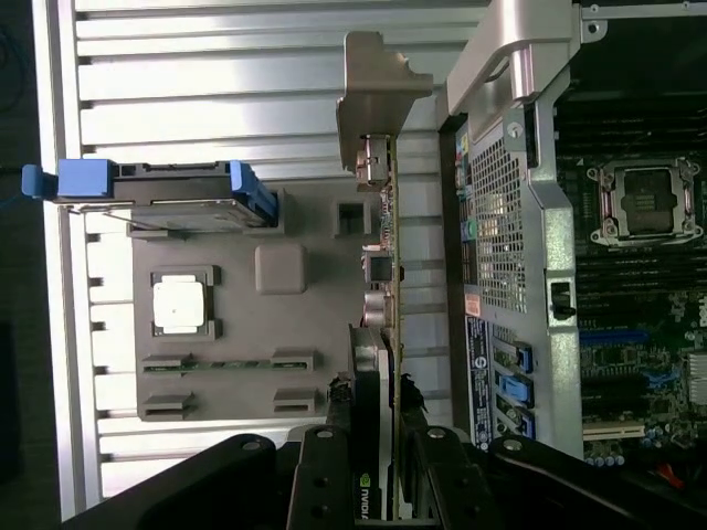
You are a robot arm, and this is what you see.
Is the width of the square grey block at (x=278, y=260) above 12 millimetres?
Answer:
yes
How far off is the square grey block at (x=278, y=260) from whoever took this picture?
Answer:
25.1 centimetres
